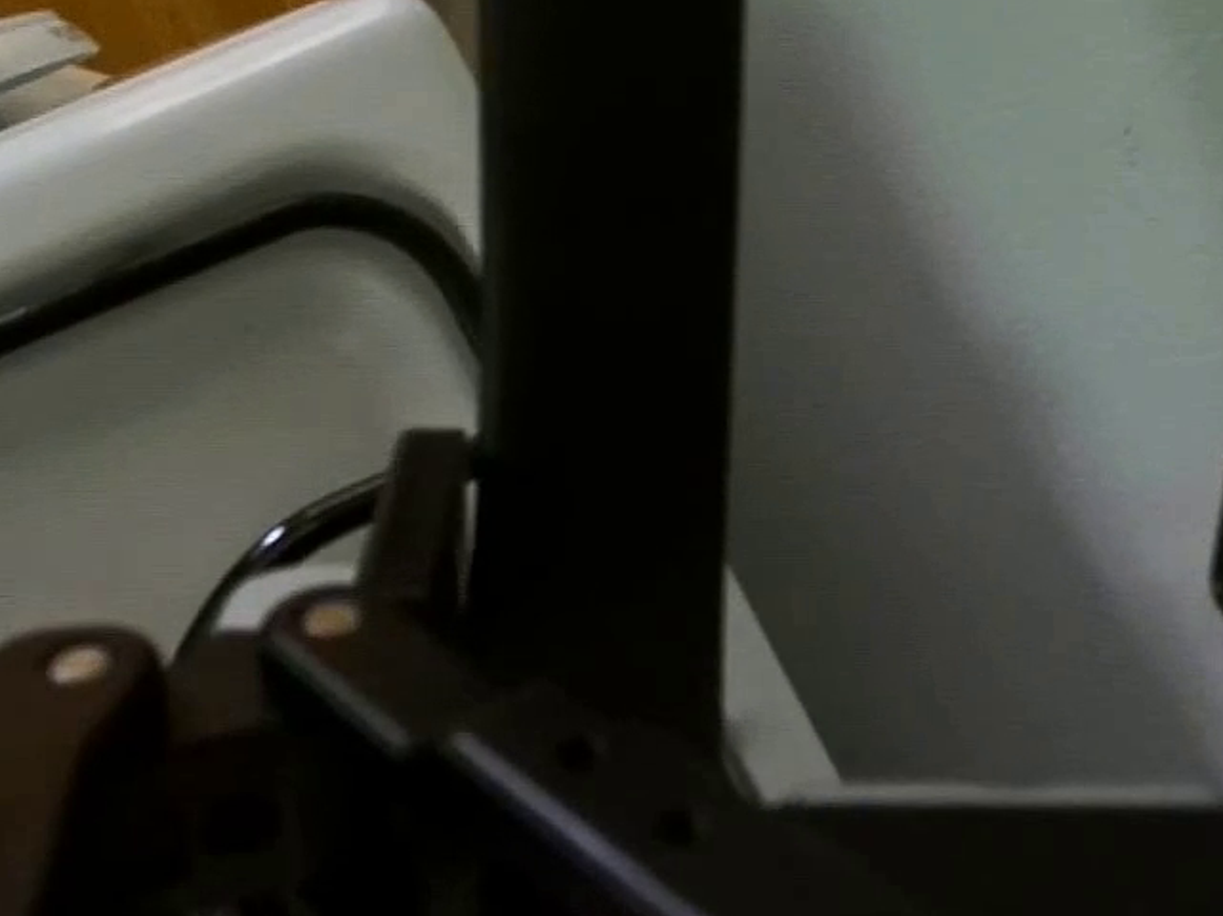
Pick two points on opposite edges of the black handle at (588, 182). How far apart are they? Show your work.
True size ~ 2.8 cm
Edges: (484, 182), (736, 184)
Size in the image = sqrt((736 - 484)**2 + (184 - 182)**2) = 252 px
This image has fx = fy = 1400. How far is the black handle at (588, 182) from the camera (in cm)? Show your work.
Distance = focal length * true size / size in the image = 1400 * 2.8 / 252 = 15.6 cm
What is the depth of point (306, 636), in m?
0.112
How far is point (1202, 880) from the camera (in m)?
0.088
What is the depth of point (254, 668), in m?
0.115
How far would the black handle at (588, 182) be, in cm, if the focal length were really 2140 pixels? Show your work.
Distance = focal length * true size / size in the image = 2140 * 2.8 / 252 = 23.8 cm
